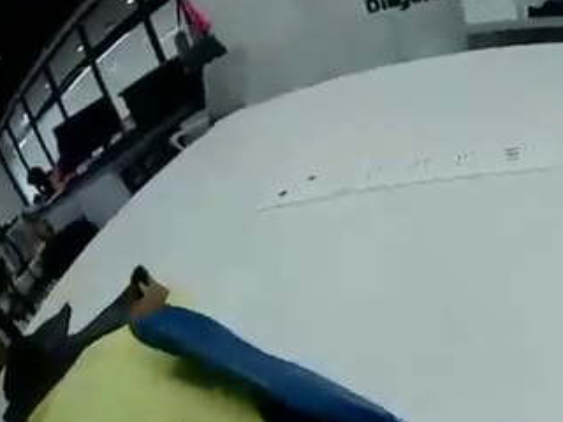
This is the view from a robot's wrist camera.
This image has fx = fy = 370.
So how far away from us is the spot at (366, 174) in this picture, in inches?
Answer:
13.8 inches
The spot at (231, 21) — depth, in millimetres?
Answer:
2314 millimetres
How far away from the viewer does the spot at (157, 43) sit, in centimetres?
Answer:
332.6 centimetres
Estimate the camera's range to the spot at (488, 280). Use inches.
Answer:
7.0 inches
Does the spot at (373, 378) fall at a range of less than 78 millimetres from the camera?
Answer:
no
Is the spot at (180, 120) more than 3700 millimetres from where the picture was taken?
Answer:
no
